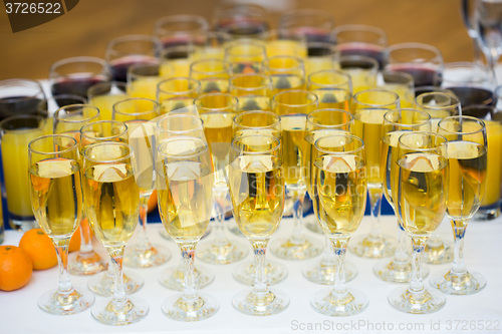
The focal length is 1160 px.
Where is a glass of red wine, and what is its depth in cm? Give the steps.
Location: (77, 75)
Edge pixels: (50, 81), (108, 68)
Apparent span = sqrt((108 - 50)^2 + (81 - 68)^2) = 59 px
True span: about 8.4 cm
Distance = focal length * true span / apparent span = 1160 * 8.4 / 59 = 165.2 cm
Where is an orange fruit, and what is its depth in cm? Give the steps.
Location: (39, 249)
Edge pixels: (26, 231), (51, 267)
Apparent span = sqrt((51 - 26)^2 + (267 - 231)^2) = 44 px
True span: about 4.9 cm
Distance = focal length * true span / apparent span = 1160 * 4.9 / 44 = 129.2 cm
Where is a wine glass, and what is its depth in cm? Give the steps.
Location: (186, 215)
Edge pixels: (182, 136), (190, 319)
Apparent span = sqrt((190 - 182)^2 + (319 - 136)^2) = 183 px
True span: about 18.4 cm
Distance = focal length * true span / apparent span = 1160 * 18.4 / 183 = 116.6 cm
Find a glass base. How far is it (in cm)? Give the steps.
Location: (339, 302)
Edge pixels: (310, 302), (367, 302)
Apparent span = 367 - 310 = 57 px
True span: about 6.0 cm
Distance = focal length * true span / apparent span = 1160 * 6.0 / 57 = 122.1 cm
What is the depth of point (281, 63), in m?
1.56
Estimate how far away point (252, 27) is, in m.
1.87
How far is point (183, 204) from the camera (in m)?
1.16
